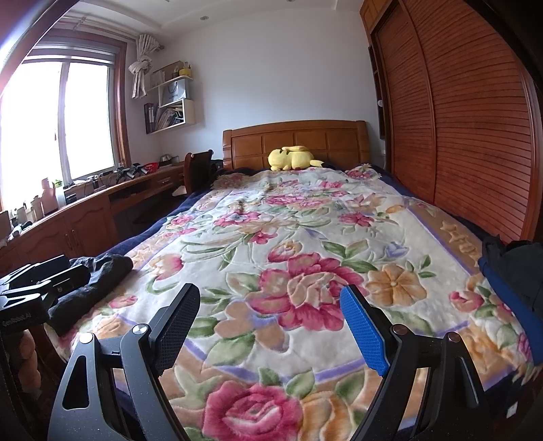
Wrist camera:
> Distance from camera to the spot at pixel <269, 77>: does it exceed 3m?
no
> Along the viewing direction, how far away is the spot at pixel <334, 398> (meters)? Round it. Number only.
0.2
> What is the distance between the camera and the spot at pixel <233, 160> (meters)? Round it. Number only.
1.9
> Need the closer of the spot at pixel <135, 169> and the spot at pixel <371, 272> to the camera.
spot at pixel <371, 272>
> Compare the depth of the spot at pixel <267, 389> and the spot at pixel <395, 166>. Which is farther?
spot at pixel <395, 166>
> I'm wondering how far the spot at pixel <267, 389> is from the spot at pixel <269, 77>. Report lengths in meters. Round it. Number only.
2.2
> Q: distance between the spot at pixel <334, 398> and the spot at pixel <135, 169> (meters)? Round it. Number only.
1.9
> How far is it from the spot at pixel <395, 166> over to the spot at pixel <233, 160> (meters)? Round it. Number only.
1.4
